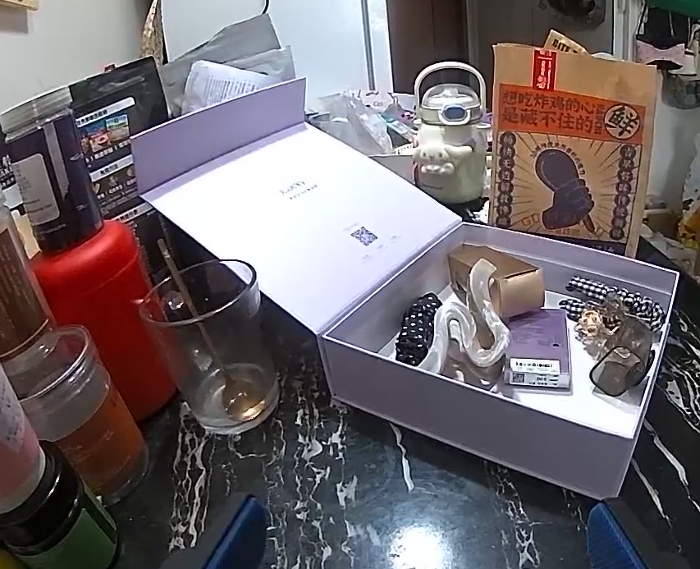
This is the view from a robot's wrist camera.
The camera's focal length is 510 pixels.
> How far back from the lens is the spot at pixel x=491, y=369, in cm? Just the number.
36.1
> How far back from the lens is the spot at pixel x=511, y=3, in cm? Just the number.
275.4
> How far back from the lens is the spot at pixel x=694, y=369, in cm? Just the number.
34.4
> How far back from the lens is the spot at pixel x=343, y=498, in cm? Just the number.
29.8
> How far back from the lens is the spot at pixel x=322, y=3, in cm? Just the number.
101.3
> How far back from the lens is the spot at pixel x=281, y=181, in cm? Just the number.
47.2
